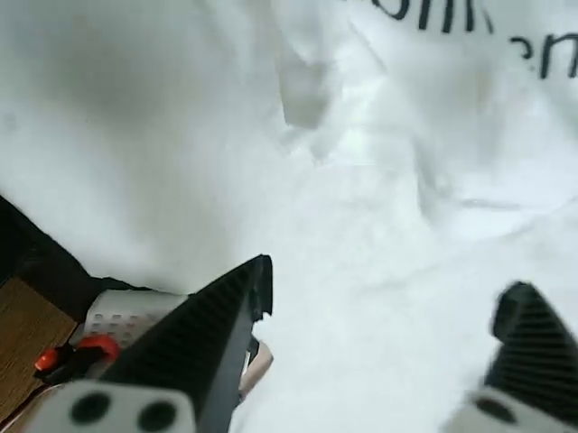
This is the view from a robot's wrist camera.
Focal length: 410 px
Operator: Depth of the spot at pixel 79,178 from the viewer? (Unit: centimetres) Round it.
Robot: 19 centimeters
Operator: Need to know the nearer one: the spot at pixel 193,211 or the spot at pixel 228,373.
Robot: the spot at pixel 228,373
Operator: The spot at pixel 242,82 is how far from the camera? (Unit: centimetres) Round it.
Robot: 16 centimeters
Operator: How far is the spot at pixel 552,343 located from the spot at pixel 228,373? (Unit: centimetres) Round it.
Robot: 7 centimeters
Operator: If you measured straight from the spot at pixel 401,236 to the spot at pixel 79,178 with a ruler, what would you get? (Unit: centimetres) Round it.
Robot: 15 centimeters
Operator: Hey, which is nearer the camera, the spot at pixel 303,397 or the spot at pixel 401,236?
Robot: the spot at pixel 401,236
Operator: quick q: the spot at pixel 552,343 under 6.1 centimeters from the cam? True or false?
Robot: false
